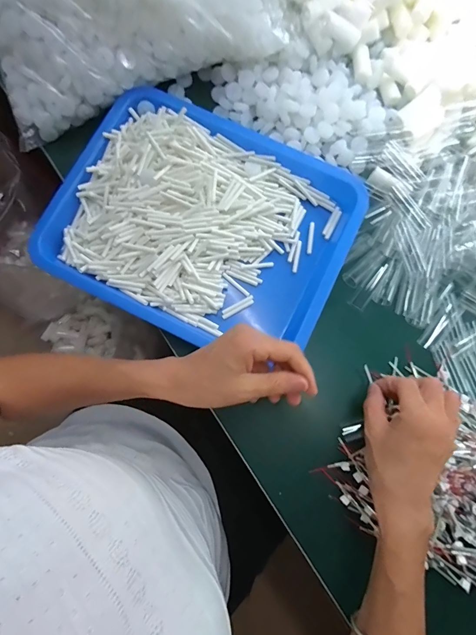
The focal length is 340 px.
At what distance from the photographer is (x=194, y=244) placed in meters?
0.395

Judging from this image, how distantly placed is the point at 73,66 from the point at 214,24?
0.165m

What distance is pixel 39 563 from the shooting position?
8.09 inches

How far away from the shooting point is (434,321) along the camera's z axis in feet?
1.243

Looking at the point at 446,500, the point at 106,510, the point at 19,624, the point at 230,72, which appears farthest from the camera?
the point at 230,72

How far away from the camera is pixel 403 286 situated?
0.398 meters

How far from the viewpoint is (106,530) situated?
0.246 meters

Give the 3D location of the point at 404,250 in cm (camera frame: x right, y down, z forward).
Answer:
(19.2, -7.8, 39.7)

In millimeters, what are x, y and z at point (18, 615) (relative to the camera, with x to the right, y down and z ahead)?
(-117, 159, 183)

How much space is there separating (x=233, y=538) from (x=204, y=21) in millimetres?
632

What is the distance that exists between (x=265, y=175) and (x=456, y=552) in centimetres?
45.8

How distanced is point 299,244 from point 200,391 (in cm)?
22.6

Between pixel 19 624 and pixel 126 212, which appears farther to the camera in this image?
pixel 126 212

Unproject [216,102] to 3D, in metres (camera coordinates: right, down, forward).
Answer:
(-0.028, -0.285, 0.456)

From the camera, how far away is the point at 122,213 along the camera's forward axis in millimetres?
394

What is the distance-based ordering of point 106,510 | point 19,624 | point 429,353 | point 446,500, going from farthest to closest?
point 429,353, point 446,500, point 106,510, point 19,624

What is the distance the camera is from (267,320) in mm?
402

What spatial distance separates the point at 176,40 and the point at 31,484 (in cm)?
46.9

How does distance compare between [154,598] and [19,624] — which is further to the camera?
[154,598]

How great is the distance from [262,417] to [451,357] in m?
0.218

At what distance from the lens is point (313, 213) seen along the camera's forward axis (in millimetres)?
427

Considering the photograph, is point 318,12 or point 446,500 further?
point 318,12

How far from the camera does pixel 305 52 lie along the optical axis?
0.431 m
